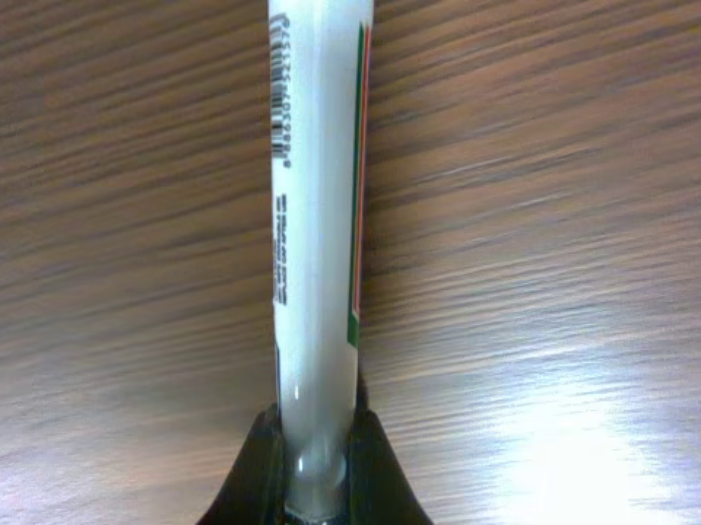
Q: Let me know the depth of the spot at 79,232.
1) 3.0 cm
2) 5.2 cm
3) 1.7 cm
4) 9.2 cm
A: 4
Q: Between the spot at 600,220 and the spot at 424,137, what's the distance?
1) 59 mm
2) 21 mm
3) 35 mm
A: 3
